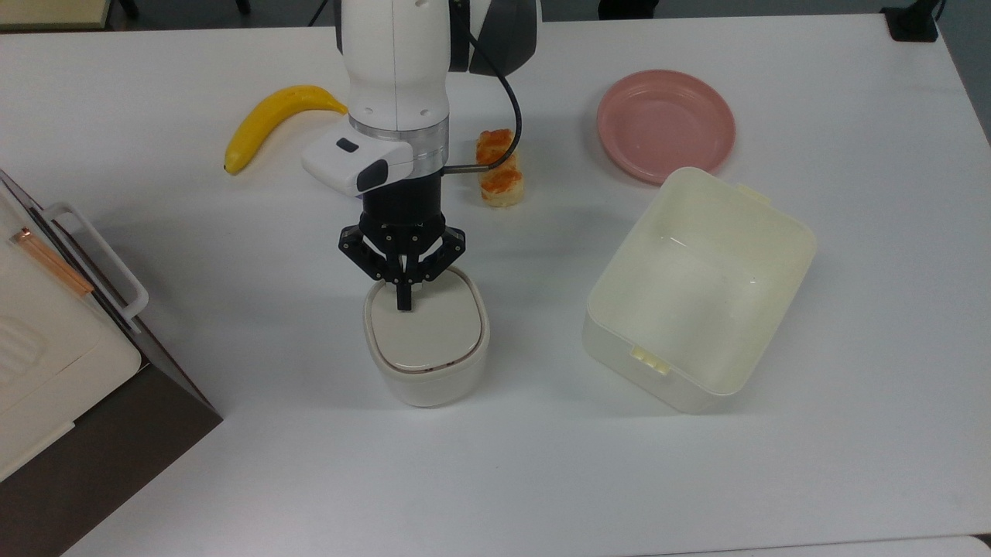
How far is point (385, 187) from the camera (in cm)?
61.7
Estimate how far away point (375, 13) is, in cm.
51.8
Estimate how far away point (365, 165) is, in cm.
56.5
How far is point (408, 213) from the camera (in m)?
0.635
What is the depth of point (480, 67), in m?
0.645
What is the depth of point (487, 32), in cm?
61.1
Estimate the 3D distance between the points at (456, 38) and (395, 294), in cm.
26.9
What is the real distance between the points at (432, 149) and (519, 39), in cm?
13.0
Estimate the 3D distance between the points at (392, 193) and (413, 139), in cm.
6.1
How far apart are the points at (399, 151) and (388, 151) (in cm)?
1.1
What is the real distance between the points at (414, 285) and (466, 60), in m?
0.234
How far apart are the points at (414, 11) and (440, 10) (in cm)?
2.5
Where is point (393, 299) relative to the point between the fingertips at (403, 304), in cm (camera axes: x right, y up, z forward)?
-0.9, 0.5, -1.4
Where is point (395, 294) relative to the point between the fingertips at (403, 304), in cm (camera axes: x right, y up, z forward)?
-0.7, 1.1, -1.9
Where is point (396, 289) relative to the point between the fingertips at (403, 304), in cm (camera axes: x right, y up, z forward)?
-0.5, 1.6, -2.3
